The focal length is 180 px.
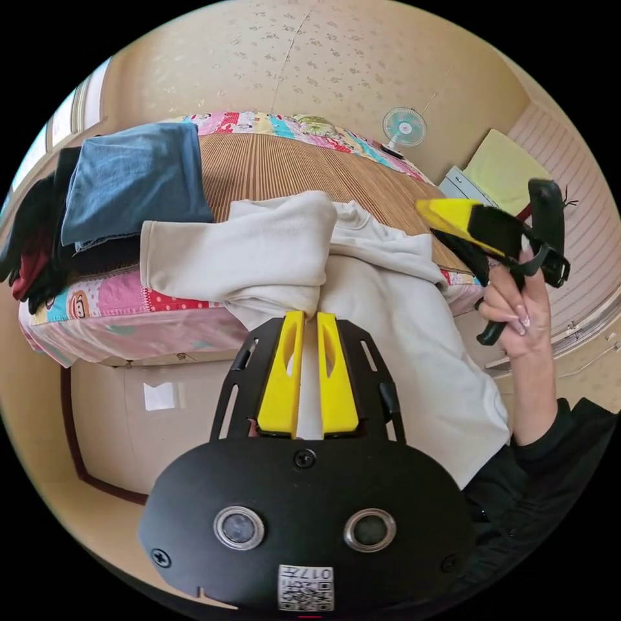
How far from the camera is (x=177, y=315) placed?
1.118 ft

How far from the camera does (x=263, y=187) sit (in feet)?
1.640

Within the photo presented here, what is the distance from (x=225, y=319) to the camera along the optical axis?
1.348 ft

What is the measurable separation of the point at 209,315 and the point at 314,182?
24.58 inches

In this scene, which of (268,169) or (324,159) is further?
(324,159)

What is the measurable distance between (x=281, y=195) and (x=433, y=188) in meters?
1.671

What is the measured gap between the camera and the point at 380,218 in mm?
631

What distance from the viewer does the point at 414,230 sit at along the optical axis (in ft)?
2.256

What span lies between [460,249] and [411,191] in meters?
0.545

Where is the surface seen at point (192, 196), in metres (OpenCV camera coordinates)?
(-0.284, -0.283, 0.313)

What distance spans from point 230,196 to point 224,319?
0.369 m

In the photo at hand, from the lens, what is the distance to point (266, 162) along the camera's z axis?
0.592m

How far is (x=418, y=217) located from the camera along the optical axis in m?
0.780

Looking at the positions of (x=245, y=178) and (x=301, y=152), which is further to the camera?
(x=301, y=152)

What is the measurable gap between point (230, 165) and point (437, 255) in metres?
0.945

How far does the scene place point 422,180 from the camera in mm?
1266

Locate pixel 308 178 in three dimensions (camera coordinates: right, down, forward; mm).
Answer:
(-24, -558, 612)

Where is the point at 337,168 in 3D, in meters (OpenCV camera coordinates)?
(0.121, -0.775, 0.760)

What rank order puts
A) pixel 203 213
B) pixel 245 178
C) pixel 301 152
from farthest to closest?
pixel 301 152, pixel 245 178, pixel 203 213

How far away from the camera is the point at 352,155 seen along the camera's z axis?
3.199 feet

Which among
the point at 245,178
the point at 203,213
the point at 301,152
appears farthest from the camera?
the point at 301,152

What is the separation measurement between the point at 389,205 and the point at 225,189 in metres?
0.699

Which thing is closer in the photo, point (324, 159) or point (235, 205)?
point (235, 205)
